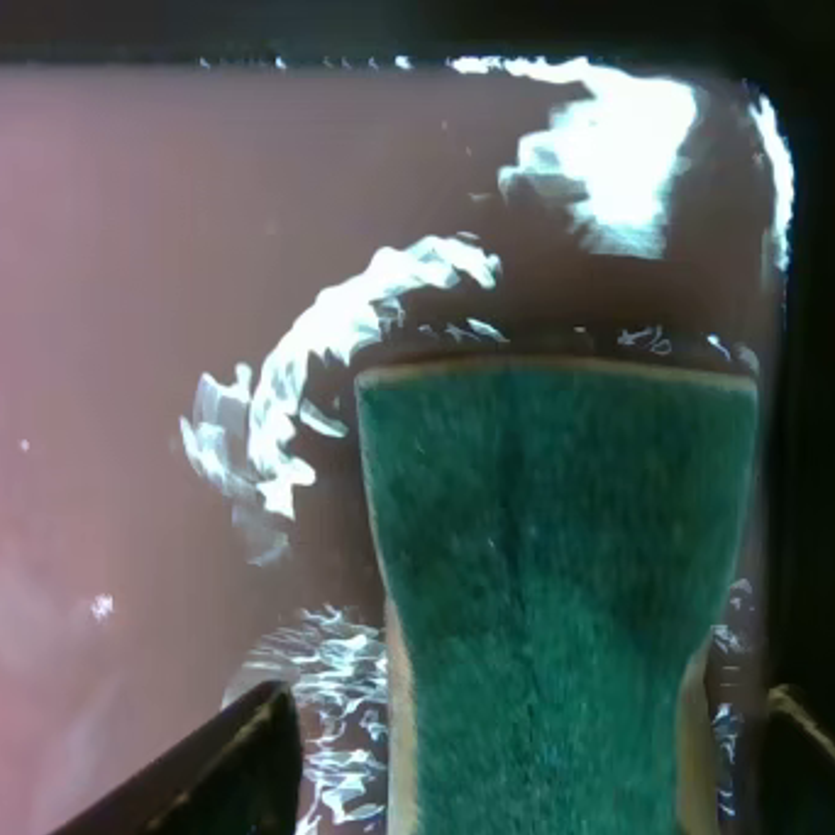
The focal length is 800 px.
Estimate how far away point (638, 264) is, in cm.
12.4
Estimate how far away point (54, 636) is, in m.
0.14
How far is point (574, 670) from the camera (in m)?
0.10
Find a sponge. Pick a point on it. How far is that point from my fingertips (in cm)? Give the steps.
Where the fingertips would meet: at (525, 727), depth ~ 9.5 cm
Sponge: at (560, 465), depth ~ 9.8 cm
Forward = object depth - fingertip depth = 9.8 - 9.5 = 0.3 cm
Right of the fingertips ~ 0.4 cm
Down from the fingertips ~ -3.1 cm
Total distance = sqrt(forward**2 + right**2 + down**2) = sqrt(0.3**2 + 0.4**2 + (-3.1)**2) = 3.1 cm
